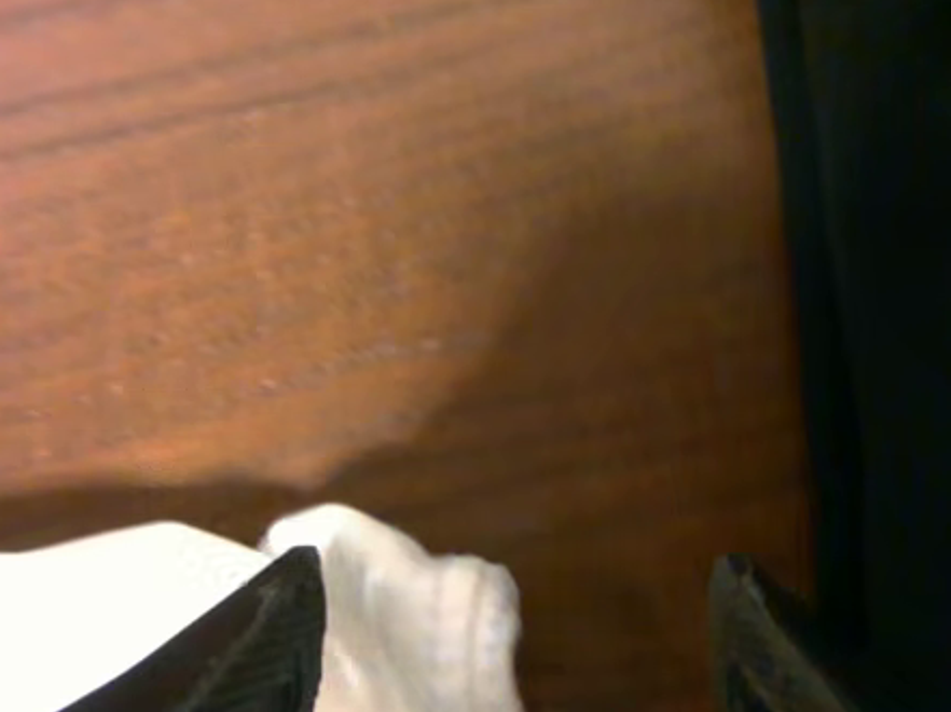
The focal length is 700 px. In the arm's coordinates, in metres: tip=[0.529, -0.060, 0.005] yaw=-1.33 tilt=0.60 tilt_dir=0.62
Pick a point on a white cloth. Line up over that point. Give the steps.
White cloth: at (408, 600)
Going straight down, the gripper lands at: (538, 586)
Error right in the picture ≈ -0.018 m
Error up in the picture ≈ -0.001 m
Picture right, in the arm's axes = (cos(yaw), sin(yaw)) = (cos(-1.33), sin(-1.33)) = (0.238, -0.971)
Picture up, in the arm's axes = (-sin(yaw), cos(yaw)) = (0.971, 0.238)
Move = error right · picture right + error up · picture up = -0.018 · (0.238, -0.971) + (-0.001) · (0.971, 0.238) = (-0.005, 0.017) m
New position = tip + move = (0.529, -0.060) + (-0.005, 0.017) = (0.524, -0.043) m
Length of the move = √((-0.005)² + 0.017²) = 0.018 m
Already lined up (within 0.02 m)? 0.018 < 0.02, so yes
